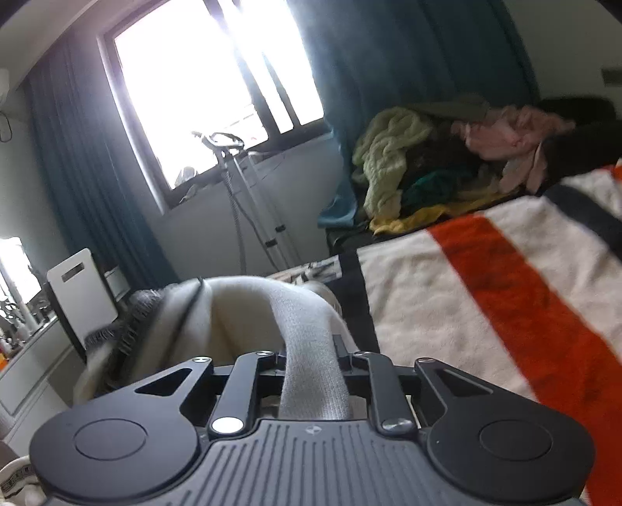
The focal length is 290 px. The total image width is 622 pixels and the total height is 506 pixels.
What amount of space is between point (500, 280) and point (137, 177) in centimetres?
184.2

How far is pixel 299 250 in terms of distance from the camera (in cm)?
155.8

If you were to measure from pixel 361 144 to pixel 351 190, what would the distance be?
0.219 meters

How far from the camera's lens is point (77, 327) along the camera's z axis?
87.9 centimetres

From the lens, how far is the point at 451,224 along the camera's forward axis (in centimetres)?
39.2

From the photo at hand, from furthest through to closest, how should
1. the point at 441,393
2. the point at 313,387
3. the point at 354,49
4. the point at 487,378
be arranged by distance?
the point at 354,49 > the point at 487,378 > the point at 313,387 > the point at 441,393

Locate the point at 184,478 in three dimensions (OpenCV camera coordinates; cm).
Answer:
(-2.4, 3.8, 3.9)

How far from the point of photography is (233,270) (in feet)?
5.403

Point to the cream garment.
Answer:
[248,311]

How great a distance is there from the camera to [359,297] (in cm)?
36.1

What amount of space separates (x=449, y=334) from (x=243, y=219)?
138.9cm

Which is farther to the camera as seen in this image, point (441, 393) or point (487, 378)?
point (487, 378)

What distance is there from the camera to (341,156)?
50.94 inches

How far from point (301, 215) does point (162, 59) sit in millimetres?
1395

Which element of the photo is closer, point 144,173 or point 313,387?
point 313,387

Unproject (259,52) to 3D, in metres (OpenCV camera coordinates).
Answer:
(-0.328, -1.247, 1.283)

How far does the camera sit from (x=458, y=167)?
0.938m

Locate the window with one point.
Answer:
(202,85)

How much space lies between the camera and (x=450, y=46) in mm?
1088
